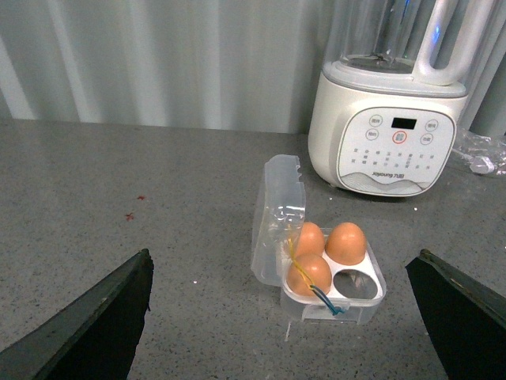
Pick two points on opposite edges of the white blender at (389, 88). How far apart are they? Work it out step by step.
Physical size ≈ 19.7 cm
Edge pixels: (321, 74), (464, 104)
Apparent size = sqrt((464 - 321)^2 + (104 - 74)^2) = 146 px
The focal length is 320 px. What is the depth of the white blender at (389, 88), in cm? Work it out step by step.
Distance = focal length * physical size / apparent size = 320 * 19.7 / 146 = 43.2 cm
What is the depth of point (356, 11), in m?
0.47
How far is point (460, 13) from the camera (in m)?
0.42
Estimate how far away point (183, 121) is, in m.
0.70
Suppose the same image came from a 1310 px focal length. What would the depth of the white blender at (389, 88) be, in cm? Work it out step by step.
Distance = focal length * physical size / apparent size = 1310 * 19.7 / 146 = 176.8 cm
